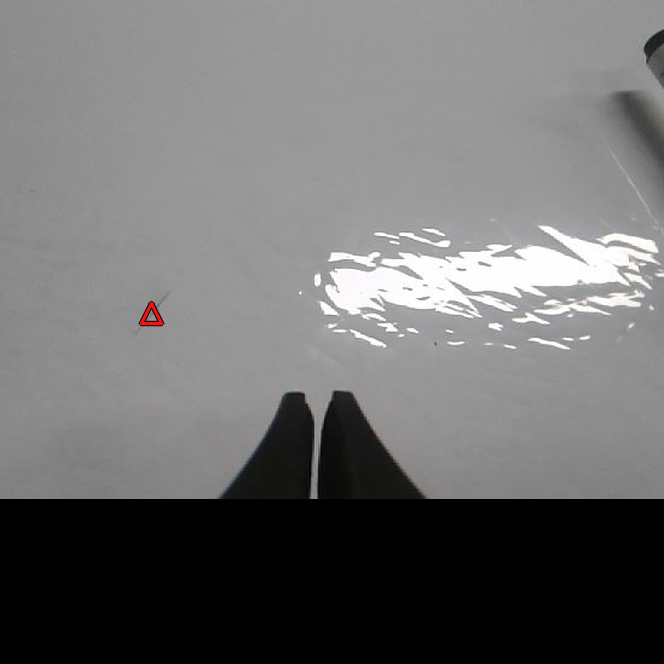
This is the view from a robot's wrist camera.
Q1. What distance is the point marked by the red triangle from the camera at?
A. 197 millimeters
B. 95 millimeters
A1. A

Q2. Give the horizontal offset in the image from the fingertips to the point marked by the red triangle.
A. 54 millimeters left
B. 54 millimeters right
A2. A

